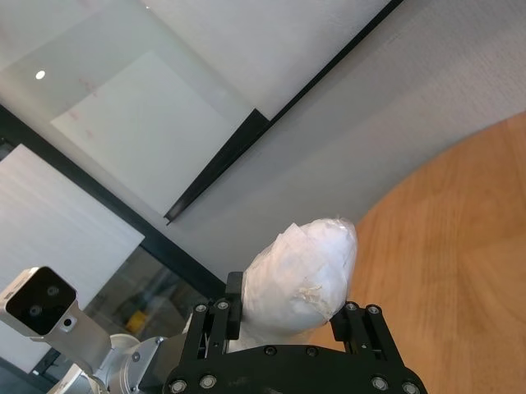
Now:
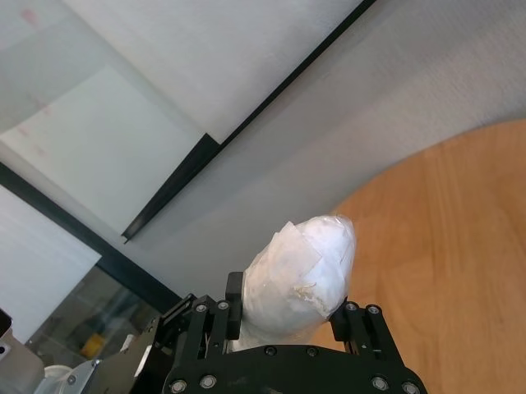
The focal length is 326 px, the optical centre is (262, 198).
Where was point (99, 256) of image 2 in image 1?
[143, 237]
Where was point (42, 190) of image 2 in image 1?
[90, 172]
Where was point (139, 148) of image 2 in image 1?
[184, 127]
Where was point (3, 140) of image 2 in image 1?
[55, 125]
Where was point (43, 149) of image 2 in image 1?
[92, 132]
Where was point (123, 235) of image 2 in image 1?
[166, 216]
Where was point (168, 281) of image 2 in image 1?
[207, 263]
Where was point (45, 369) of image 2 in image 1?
[111, 338]
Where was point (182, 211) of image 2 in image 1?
[225, 192]
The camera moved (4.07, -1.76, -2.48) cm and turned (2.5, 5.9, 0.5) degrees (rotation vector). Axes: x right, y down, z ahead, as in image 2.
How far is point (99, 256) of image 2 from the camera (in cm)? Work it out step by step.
Match in image 1: (143, 237)
Lens distortion: small
With the camera's turn undone = (143, 237) rotated by (-2.5, -5.9, -0.5) degrees = (103, 255)
Shift in x = 103 - 99 = 4 px, too small to triangulate
Depth: about 221.4 cm
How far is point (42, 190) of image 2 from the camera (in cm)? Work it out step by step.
Match in image 1: (90, 172)
Lens distortion: small
With the camera's turn undone = (90, 172) rotated by (-2.5, -5.9, -0.5) degrees = (45, 187)
Shift in x = 45 - 42 = 3 px, too small to triangulate
Depth: about 205.1 cm
